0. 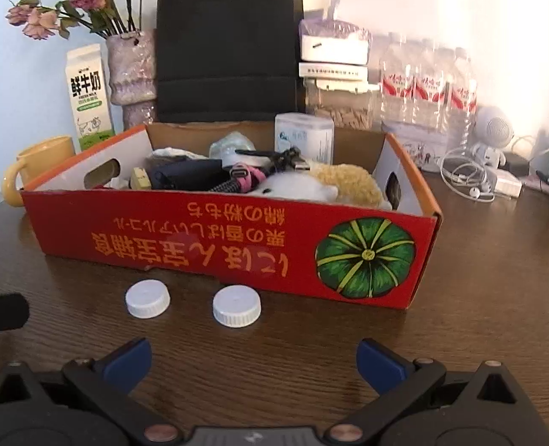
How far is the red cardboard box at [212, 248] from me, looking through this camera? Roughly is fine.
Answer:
Somewhere near 20 centimetres.
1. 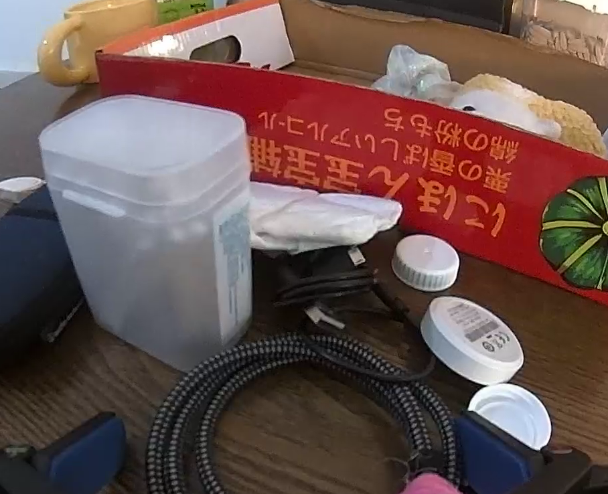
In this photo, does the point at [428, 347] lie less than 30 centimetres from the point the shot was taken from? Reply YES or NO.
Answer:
YES.
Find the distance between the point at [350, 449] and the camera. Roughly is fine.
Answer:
15 centimetres.
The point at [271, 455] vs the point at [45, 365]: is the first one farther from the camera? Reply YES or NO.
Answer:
NO.
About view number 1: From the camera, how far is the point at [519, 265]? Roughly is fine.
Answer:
Close to 22 centimetres.
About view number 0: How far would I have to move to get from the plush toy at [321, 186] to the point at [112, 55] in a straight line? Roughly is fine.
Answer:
About 54 centimetres.
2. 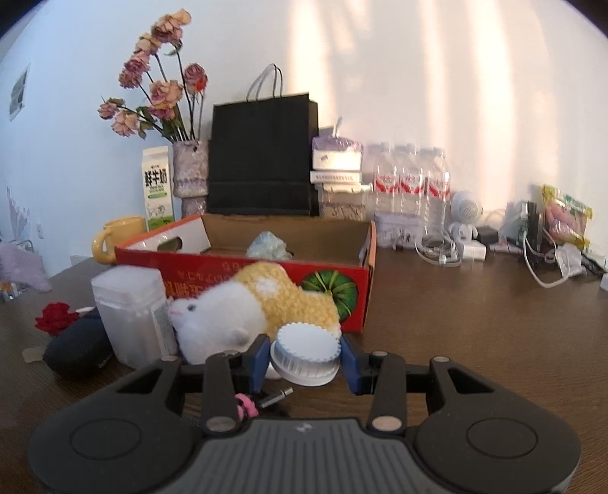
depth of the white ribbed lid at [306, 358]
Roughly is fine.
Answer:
Around 12 centimetres.
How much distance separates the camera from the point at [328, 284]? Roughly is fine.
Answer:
27 centimetres, roughly.
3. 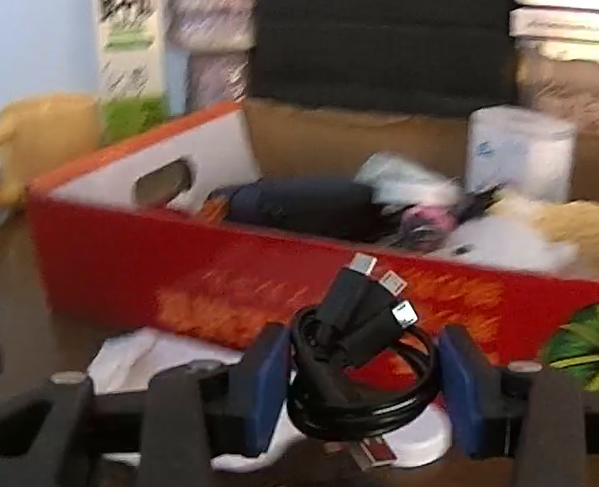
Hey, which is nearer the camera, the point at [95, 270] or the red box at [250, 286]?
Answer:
That's the red box at [250, 286].
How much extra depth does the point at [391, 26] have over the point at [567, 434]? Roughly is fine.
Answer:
48 centimetres.
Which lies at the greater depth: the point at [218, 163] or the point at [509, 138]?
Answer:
the point at [218, 163]
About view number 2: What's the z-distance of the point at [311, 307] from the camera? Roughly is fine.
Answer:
Its depth is about 23 centimetres.
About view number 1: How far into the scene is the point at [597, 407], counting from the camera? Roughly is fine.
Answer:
Somewhere near 17 centimetres.
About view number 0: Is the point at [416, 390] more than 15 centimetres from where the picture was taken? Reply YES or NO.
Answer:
NO.
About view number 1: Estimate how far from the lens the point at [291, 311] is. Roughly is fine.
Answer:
About 20 centimetres from the camera.
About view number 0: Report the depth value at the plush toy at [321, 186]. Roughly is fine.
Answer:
The depth is 22 centimetres.
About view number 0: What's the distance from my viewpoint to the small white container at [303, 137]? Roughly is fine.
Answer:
About 32 centimetres.
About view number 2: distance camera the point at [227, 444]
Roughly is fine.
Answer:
The point at [227, 444] sits about 5 centimetres away.
